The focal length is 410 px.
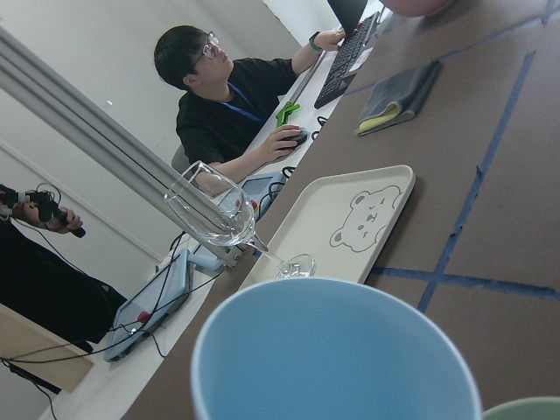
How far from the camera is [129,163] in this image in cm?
59.9

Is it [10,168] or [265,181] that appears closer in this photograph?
[265,181]

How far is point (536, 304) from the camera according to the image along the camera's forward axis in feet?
0.982

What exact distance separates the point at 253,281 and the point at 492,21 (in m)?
0.532

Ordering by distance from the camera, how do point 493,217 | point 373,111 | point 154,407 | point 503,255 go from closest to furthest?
1. point 503,255
2. point 493,217
3. point 154,407
4. point 373,111

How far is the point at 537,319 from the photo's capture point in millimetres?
292

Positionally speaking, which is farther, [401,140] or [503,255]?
[401,140]

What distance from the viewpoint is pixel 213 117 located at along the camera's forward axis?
1.456 metres

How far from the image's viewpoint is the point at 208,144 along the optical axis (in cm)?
141.3

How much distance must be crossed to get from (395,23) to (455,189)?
2.091 feet

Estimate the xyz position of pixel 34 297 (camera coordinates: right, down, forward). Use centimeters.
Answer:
(-80.3, 28.0, 132.7)

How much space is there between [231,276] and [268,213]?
0.449ft

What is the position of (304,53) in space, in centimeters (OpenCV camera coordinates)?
(9.3, -62.2, 159.5)

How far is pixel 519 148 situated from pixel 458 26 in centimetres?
36.6

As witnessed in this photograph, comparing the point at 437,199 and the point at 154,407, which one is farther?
the point at 154,407

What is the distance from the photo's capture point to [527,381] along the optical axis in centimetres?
27.1

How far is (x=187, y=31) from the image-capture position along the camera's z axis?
1.283m

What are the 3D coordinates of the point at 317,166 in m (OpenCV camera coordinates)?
(0.065, -0.081, 0.723)

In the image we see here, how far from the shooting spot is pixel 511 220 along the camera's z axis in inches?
14.29

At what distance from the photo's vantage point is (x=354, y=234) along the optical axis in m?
0.511

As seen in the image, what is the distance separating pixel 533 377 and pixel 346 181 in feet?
1.244

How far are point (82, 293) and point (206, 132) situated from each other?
0.738 m

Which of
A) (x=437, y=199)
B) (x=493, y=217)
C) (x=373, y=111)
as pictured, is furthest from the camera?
(x=373, y=111)
